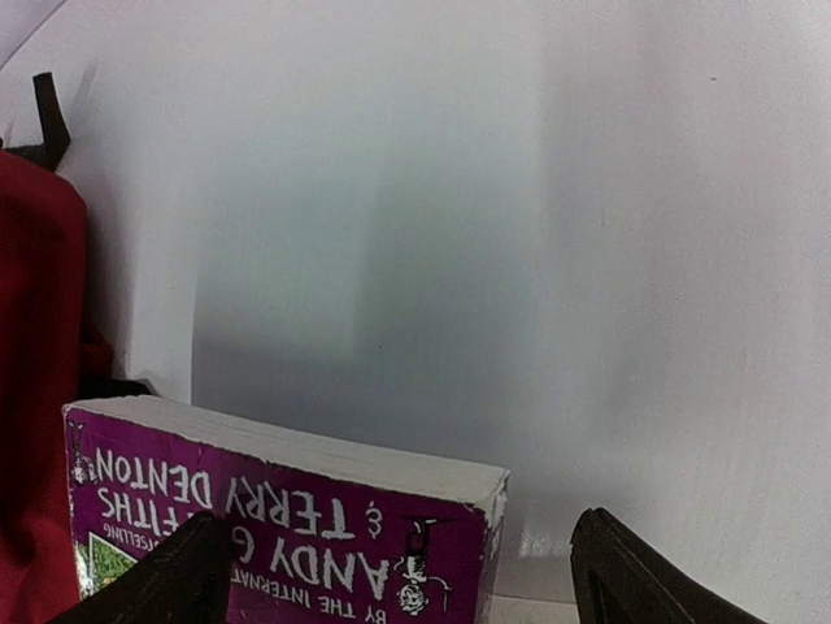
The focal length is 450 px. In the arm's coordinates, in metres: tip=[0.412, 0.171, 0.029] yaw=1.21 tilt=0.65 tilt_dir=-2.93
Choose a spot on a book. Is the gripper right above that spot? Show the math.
Book: at (351, 532)
Spot straight below the gripper: (415, 536)
Error right in the image ~ -0.006 m
Error up in the image ~ 0.008 m
Image right, in the arm's axes = (cos(yaw), sin(yaw)) = (cos(1.21), sin(1.21)) = (0.353, 0.936)
Image up, in the arm's axes = (-sin(yaw), cos(yaw)) = (-0.936, 0.353)
Move = error right * image right + error up * image up = -0.006 * (0.353, 0.936) + 0.008 * (-0.936, 0.353) = (-0.010, -0.003) m
Goal = tip + move = (0.412, 0.171) + (-0.010, -0.003) = (0.402, 0.168) m
Distance to move = sqrt((-0.010)**2 + (-0.003)**2) = 0.010 m
Lined up (within 0.02 m)? 0.010 < 0.02, so yes
